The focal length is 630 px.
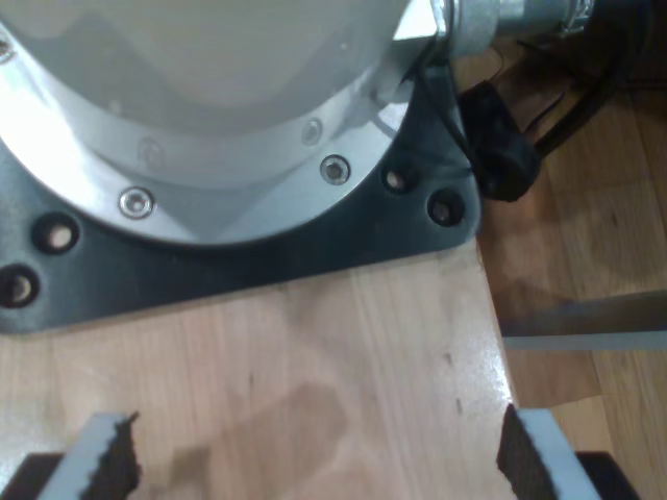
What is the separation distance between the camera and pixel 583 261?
108.4 centimetres

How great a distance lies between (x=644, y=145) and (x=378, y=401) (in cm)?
111.3

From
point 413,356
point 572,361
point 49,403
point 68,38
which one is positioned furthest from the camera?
point 572,361

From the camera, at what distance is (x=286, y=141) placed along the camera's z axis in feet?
0.356

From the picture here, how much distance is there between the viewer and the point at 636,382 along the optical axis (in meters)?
1.053

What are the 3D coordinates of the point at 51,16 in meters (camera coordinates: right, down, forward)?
(-0.031, -0.026, 0.070)

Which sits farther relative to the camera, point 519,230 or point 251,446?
point 519,230

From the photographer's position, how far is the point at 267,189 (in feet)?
0.464

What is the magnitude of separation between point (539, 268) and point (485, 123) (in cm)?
92.3

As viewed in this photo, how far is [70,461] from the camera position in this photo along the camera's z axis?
109 mm

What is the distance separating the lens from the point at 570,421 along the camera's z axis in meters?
1.028

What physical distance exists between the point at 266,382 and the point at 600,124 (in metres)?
1.092

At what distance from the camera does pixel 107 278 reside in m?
0.173

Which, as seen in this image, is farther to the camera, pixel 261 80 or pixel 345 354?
pixel 345 354

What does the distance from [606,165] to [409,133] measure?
104.6 centimetres

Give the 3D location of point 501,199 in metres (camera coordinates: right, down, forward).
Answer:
(0.053, -0.018, 0.204)

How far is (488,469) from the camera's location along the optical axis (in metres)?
0.191
